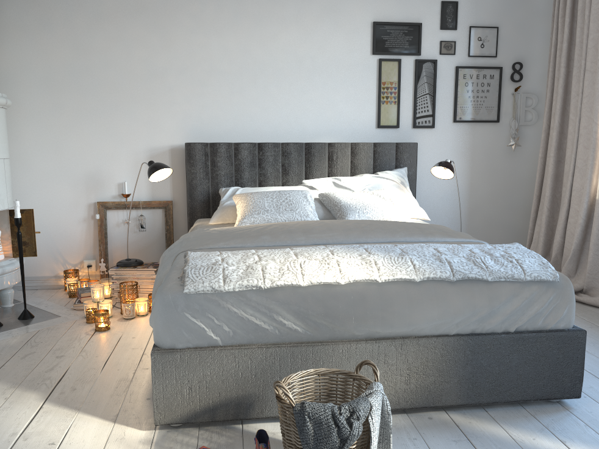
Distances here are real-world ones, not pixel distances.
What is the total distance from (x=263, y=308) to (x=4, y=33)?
3.02 m

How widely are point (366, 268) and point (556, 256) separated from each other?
235cm

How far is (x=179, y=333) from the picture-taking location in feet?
6.18

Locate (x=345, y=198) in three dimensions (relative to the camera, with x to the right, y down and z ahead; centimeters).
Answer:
(29, -16, 339)

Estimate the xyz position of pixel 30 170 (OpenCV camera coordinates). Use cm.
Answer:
(-189, -38, 382)

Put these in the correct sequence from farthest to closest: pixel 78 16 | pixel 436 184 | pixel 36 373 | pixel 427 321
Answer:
pixel 436 184, pixel 78 16, pixel 36 373, pixel 427 321

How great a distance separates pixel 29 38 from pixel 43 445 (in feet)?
9.51

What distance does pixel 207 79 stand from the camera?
3.88m

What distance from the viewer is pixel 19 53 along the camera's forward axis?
3703 millimetres

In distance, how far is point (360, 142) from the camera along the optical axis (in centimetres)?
408

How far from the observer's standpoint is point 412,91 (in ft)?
13.4

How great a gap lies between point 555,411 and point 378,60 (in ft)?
9.08

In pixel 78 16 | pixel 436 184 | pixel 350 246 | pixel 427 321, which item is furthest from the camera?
pixel 436 184

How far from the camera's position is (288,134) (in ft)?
13.2

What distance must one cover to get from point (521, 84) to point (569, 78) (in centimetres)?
47

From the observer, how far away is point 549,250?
389 centimetres

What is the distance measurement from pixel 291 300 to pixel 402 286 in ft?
1.37

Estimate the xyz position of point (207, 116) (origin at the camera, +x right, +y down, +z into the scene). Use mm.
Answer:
(-667, -784, 3918)

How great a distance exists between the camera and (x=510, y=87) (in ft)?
13.7

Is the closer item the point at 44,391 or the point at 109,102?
the point at 44,391

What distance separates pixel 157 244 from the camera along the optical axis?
400 centimetres

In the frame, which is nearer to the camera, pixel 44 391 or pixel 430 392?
pixel 430 392
